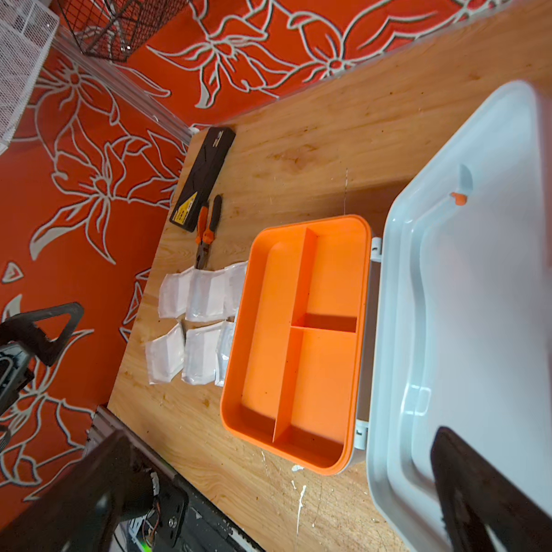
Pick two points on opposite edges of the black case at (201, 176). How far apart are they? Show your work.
Physical size ≈ 25.2 cm
Endpoints: (181, 228), (221, 127)
Apparent size = √((221 − 181)² + (228 − 127)²) = 109 px
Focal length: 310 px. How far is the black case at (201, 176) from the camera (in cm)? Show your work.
Distance = focal length × physical size ÷ apparent size = 310 × 25.2 ÷ 109 = 71.7 cm
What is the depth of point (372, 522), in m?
0.335
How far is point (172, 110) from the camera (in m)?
0.850
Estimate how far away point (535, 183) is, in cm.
12.7
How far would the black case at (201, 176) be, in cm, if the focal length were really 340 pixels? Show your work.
Distance = focal length × physical size ÷ apparent size = 340 × 25.2 ÷ 109 = 78.6 cm
